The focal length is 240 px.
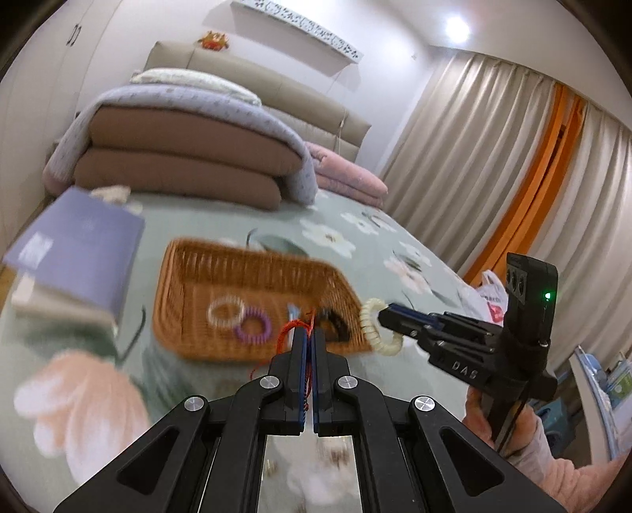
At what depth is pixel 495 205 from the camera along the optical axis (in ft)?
4.657

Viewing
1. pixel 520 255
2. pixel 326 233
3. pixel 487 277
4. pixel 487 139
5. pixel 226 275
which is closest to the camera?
pixel 520 255

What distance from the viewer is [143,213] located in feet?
1.399

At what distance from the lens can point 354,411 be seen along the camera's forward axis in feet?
0.228

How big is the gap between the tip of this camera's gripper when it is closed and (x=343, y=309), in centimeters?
26.8

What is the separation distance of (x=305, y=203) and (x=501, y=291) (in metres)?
0.951

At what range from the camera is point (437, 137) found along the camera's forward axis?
1802 mm

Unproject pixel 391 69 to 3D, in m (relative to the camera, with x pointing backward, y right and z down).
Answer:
(-1.697, 0.793, -1.984)

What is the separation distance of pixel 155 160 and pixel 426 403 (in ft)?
2.139

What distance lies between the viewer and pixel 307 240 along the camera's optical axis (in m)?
0.670

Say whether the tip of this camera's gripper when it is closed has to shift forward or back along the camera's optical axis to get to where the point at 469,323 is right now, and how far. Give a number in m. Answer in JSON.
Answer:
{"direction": "forward", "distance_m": 0.074}

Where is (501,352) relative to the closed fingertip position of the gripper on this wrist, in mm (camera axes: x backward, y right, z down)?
(-12, 152, 31)

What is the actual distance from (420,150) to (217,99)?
207.4cm

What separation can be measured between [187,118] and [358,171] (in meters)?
1.222

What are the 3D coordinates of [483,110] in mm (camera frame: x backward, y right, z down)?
(-1381, 1515, -1399)

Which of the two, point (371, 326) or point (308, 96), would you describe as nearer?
point (371, 326)

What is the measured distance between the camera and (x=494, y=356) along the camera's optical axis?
135 mm

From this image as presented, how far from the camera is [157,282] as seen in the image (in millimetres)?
309

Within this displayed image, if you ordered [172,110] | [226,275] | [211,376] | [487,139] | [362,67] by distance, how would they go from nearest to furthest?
[211,376] < [226,275] < [172,110] < [487,139] < [362,67]

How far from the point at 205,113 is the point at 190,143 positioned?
8.8cm

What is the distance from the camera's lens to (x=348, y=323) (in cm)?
37.4

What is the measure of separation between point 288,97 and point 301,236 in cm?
139.4

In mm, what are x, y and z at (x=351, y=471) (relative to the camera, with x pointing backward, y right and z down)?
(-205, 47, 230)

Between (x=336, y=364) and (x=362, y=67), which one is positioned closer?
(x=336, y=364)

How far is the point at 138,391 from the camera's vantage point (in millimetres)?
180

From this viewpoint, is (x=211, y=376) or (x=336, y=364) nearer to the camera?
(x=336, y=364)

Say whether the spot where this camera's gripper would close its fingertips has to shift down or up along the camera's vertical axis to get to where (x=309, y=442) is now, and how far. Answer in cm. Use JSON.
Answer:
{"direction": "down", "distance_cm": 15.9}
